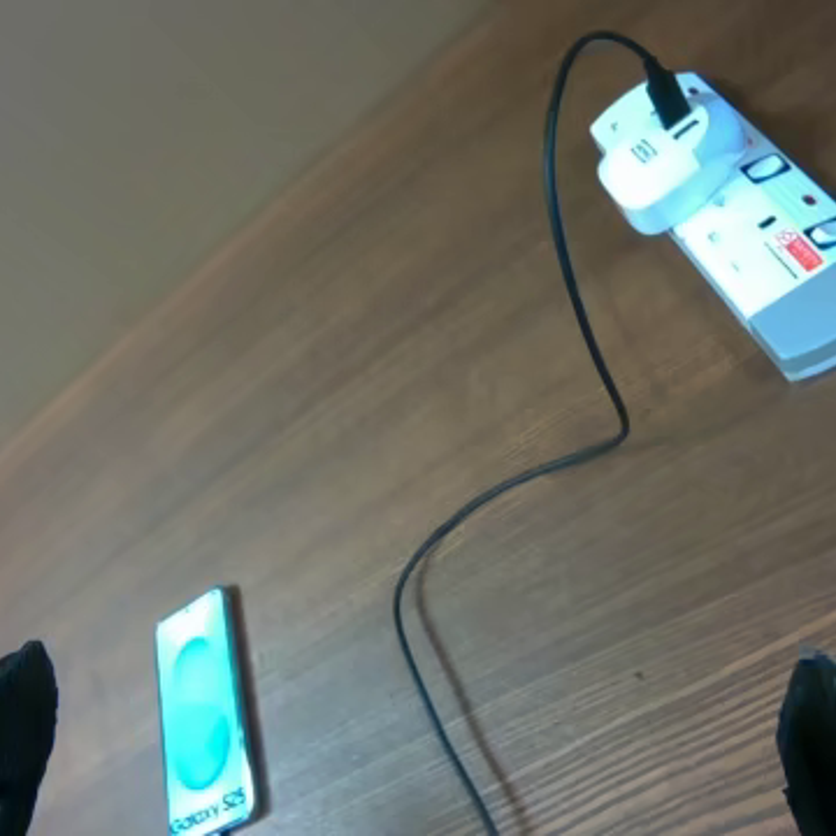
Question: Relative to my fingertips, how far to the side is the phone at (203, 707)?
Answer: 13.7 centimeters left

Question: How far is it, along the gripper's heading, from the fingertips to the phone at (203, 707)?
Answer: 27.9 centimeters

